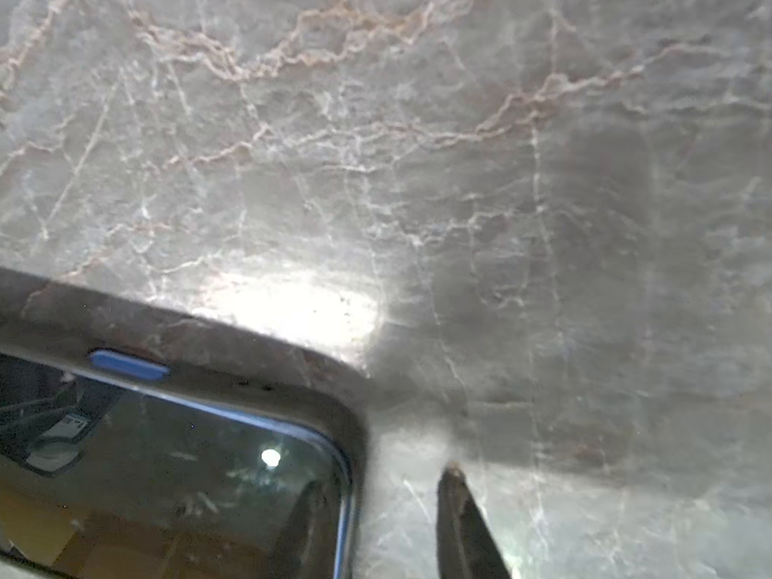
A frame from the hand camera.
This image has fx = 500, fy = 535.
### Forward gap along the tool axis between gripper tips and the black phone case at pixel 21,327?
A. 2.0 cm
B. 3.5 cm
B

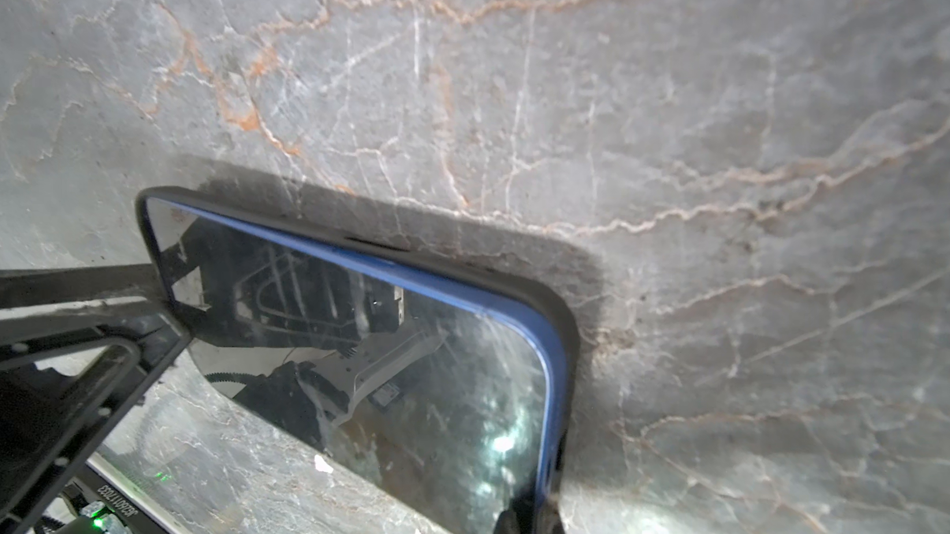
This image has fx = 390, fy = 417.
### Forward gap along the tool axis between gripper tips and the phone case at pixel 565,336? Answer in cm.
1.0 cm

